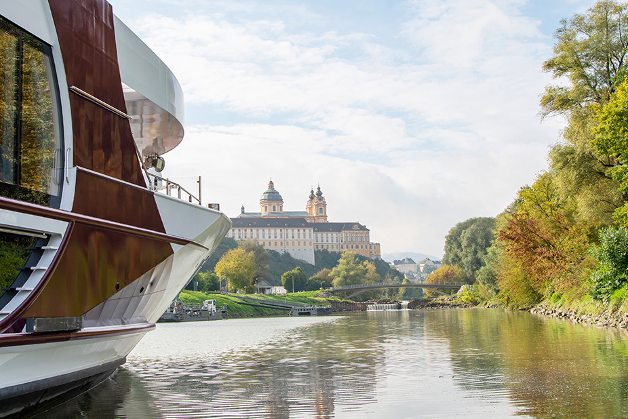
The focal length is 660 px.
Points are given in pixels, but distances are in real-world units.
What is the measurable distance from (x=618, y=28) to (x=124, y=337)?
94.7ft

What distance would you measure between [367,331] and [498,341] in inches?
397

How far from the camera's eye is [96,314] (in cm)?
805

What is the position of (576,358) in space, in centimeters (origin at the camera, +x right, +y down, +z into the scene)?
(496, 281, 1294)

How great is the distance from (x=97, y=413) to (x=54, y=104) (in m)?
4.04

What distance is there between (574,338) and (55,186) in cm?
1494

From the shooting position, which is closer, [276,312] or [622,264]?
[622,264]

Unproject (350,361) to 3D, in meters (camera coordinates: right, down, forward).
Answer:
(0.78, 3.29, 14.46)

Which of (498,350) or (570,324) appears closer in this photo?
(498,350)

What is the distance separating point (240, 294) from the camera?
3098 inches

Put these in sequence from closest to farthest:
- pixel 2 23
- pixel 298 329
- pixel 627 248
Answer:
pixel 2 23, pixel 627 248, pixel 298 329

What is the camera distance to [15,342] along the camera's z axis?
20.4 feet

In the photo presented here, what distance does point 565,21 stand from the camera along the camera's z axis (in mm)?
31615

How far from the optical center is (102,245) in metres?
7.78

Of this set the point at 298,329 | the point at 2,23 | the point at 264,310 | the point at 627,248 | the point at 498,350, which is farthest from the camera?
the point at 264,310

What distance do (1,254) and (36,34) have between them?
2454mm

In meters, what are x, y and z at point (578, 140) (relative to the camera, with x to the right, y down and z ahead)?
(11.28, -2.99, 28.87)

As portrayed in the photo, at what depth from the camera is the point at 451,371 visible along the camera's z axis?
11.7 m

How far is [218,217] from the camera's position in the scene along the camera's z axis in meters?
11.9

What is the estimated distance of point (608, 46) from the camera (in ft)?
100

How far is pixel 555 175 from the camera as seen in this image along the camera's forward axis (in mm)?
31222

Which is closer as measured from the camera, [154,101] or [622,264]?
[154,101]

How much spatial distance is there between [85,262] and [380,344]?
44.0 ft
